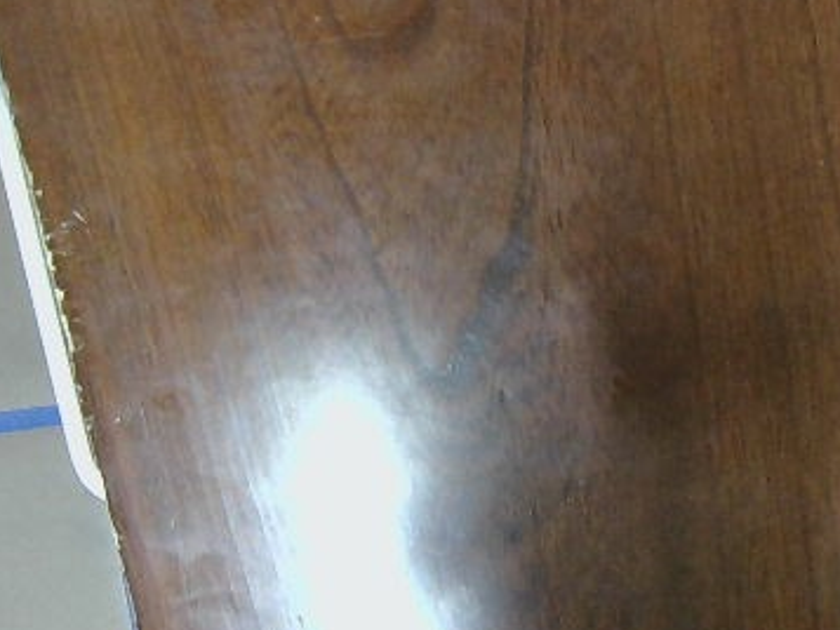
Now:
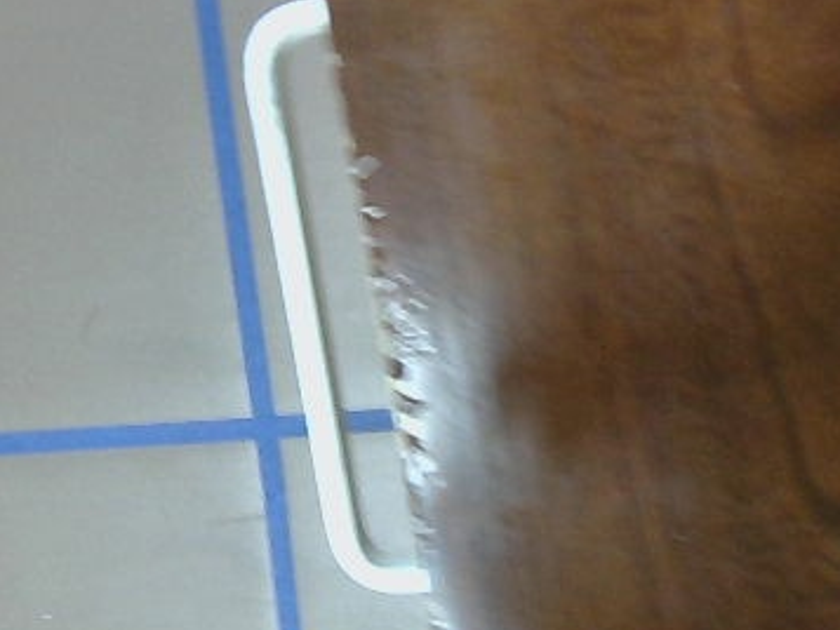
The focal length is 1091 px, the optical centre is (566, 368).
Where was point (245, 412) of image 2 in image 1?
hidden
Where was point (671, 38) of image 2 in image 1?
out of view
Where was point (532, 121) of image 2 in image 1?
[156, 59]
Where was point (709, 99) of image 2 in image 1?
[299, 31]
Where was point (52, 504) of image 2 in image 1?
out of view
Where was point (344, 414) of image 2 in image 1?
hidden
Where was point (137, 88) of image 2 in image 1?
out of view
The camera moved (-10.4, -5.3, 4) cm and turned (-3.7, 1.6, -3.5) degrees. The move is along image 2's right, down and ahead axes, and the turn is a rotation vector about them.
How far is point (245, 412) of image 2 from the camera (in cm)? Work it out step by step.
Same point in image 1: hidden, so can't triangulate
Depth by eye ≈ 47.3 cm
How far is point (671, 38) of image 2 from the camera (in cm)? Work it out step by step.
Same point in image 1: out of view, so can't triangulate
Depth by eye ≈ 24.0 cm
